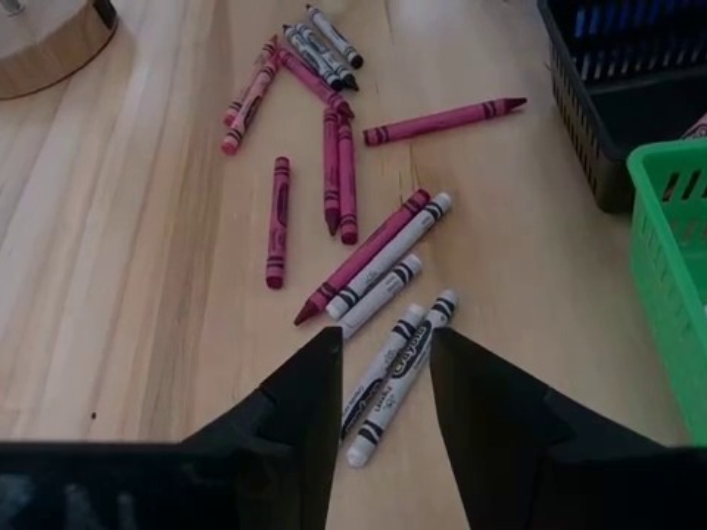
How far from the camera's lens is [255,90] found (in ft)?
1.022

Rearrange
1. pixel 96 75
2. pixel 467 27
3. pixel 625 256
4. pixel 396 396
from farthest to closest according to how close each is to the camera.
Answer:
pixel 96 75, pixel 467 27, pixel 625 256, pixel 396 396

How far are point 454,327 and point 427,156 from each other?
0.103m

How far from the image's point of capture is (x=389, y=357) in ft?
0.650

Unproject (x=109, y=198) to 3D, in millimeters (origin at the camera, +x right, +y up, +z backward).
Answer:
(-151, 41, -292)

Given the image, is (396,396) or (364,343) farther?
(364,343)

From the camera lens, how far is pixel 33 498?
0.035m

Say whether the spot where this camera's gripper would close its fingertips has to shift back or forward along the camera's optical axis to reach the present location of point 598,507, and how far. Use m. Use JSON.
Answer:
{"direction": "back", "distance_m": 0.061}

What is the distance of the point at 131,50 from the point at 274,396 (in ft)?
1.327

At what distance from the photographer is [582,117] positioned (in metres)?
0.208

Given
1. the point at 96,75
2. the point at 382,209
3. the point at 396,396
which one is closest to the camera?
the point at 396,396

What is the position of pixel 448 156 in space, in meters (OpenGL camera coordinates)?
(0.051, 0.059, -0.259)

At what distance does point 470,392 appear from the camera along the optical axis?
0.081 m

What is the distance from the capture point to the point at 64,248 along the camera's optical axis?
276mm

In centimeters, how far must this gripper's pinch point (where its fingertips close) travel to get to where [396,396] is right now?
8.6

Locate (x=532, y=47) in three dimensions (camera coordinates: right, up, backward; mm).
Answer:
(110, 133, -294)

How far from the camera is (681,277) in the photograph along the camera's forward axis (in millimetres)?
143

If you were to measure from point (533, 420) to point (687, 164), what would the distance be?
153 mm

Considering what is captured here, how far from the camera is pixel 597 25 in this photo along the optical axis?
0.239 m

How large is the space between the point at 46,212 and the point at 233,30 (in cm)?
19.5

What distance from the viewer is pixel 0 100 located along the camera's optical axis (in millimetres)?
380

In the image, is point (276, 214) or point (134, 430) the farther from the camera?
point (276, 214)

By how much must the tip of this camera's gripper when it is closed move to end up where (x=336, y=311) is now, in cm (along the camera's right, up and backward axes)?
(-1.6, -0.1, -10.5)

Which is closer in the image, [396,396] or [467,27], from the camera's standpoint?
[396,396]

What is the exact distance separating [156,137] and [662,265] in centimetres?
29.3

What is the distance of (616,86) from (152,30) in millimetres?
353

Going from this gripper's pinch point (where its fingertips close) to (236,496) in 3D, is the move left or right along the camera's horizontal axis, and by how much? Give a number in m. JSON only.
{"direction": "left", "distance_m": 0.018}
